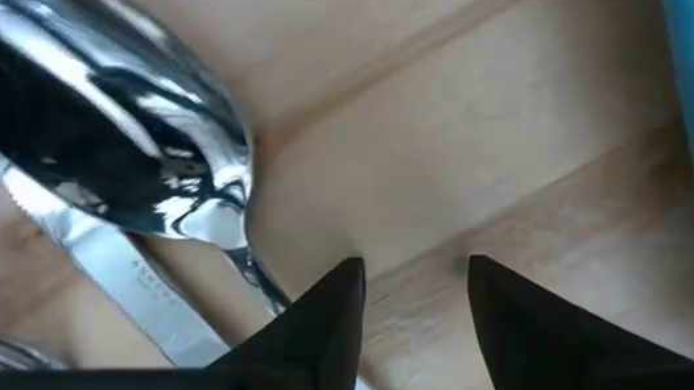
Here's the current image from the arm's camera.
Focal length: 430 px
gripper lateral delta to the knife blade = left: 68 millimetres
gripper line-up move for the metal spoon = left: 63 millimetres; up: 39 millimetres
